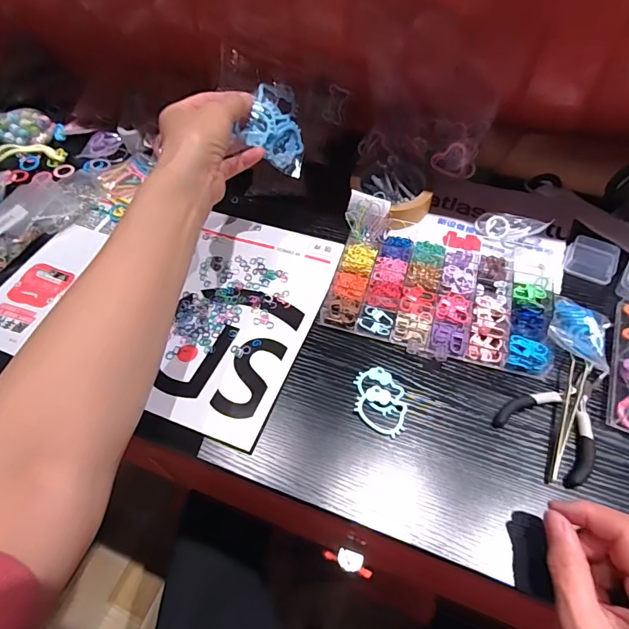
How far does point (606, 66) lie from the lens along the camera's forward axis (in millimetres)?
438

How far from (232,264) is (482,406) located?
284 millimetres

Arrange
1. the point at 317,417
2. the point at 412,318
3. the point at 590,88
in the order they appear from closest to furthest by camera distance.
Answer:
the point at 317,417 → the point at 412,318 → the point at 590,88

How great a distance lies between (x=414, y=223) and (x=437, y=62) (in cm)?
18.8

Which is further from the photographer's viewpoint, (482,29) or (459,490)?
(482,29)

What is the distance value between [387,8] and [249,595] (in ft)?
2.307

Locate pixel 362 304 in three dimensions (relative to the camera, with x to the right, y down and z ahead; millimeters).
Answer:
(47, -10, 413)

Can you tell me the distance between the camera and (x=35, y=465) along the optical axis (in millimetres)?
214

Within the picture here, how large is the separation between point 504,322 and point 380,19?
0.367m

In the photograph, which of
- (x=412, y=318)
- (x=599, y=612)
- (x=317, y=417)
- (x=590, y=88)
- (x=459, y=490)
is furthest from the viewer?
(x=590, y=88)

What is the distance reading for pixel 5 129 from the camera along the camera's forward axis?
568 mm

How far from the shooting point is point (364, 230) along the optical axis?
1.484 feet

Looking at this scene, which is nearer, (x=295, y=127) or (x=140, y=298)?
(x=140, y=298)

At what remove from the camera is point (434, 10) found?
0.459 m

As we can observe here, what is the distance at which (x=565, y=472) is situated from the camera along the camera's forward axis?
0.332 meters

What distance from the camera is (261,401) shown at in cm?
36.1

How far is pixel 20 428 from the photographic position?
22.3 centimetres

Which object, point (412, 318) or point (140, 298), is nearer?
point (140, 298)

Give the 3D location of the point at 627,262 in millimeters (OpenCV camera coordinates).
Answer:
(317, -53, 427)

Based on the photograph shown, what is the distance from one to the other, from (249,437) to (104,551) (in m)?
0.868

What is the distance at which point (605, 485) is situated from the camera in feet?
1.058

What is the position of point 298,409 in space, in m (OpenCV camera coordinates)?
(-0.014, 0.082, 0.363)

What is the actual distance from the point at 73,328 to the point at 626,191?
1.786 ft
